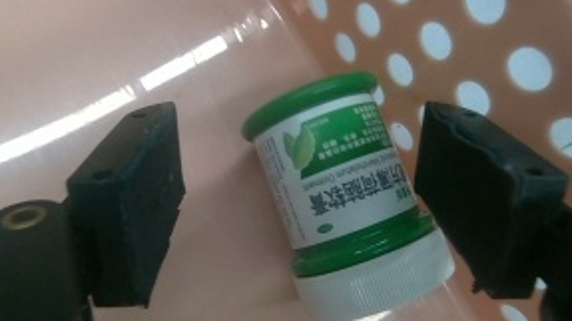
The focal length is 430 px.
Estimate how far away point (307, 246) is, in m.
0.109
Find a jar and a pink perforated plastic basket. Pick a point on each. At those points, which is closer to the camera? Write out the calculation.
Jar: at (347, 192), depth: about 10.2 cm
Pink perforated plastic basket: at (495, 12), depth: about 8.1 cm
Compare the depths: 8.1 < 10.2
Closer to the camera: pink perforated plastic basket
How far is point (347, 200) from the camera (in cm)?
10.2
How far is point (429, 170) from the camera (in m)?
0.098
